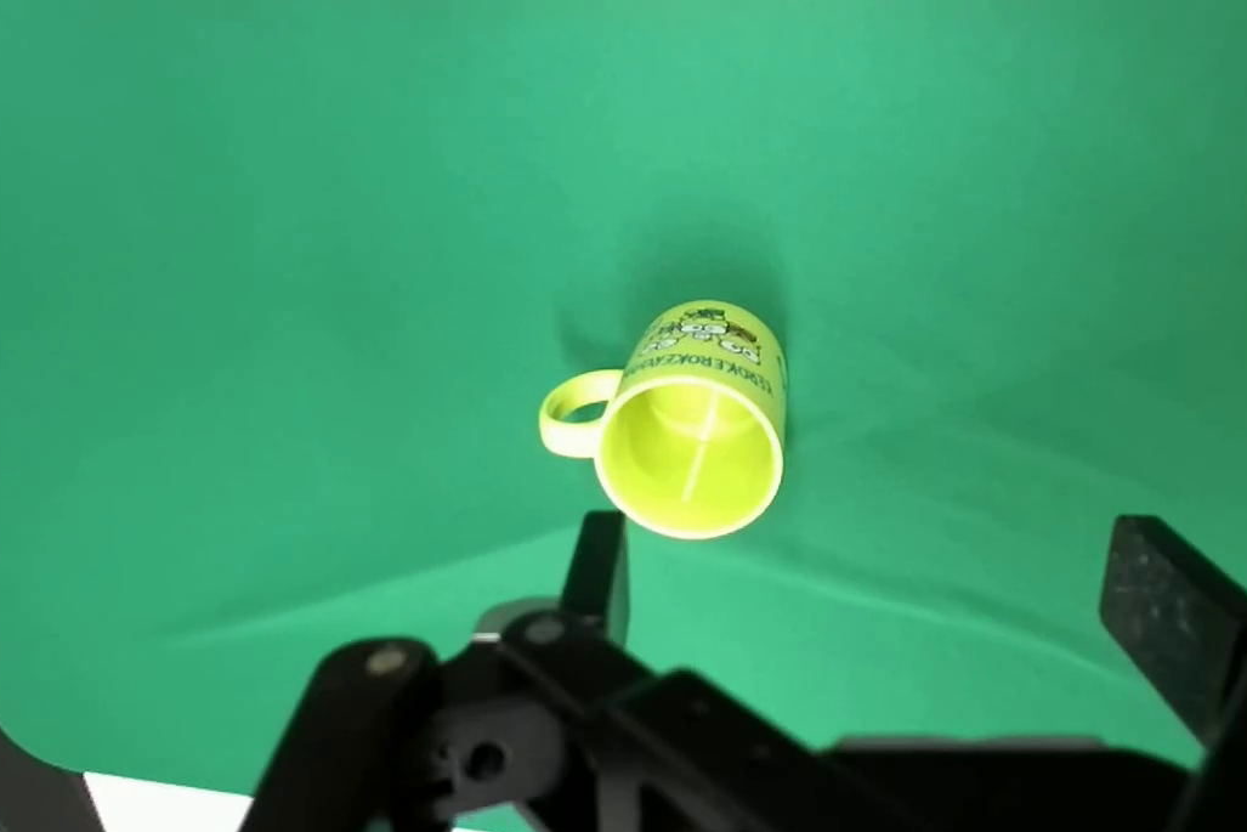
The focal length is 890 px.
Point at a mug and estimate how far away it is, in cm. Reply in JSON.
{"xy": [681, 445], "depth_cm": 46.6}
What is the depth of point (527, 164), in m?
0.44
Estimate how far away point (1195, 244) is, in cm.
42.4
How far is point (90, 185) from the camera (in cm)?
46.8
